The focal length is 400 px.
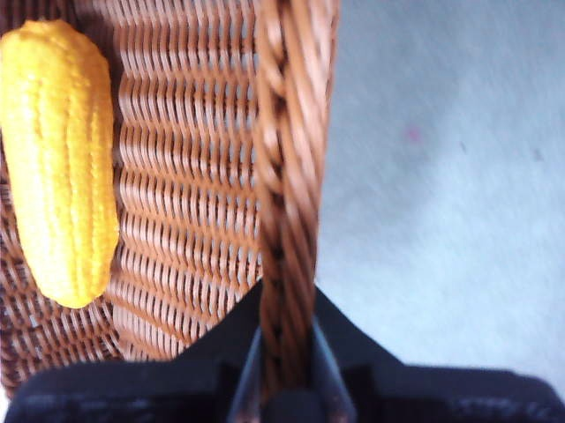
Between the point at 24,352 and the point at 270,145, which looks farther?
the point at 24,352

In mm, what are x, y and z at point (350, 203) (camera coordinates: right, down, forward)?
(48, -6, 311)

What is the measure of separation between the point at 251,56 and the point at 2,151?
0.488ft

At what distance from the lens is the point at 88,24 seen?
201 mm

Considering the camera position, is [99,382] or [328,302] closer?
[99,382]

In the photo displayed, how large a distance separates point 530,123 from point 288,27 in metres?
0.275

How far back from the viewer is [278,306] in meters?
0.094

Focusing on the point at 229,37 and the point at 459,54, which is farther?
the point at 459,54

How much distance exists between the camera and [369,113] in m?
0.297

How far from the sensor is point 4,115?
0.178 metres

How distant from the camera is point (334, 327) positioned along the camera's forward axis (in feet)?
0.307

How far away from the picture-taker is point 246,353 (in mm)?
81

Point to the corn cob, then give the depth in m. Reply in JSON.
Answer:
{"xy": [61, 159], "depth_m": 0.183}

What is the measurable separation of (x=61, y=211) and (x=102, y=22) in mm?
94

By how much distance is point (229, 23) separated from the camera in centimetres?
16.0

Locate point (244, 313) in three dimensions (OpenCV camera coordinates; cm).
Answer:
(-1.1, 2.6, 10.0)

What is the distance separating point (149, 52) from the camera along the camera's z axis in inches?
7.15

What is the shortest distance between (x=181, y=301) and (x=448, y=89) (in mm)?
235
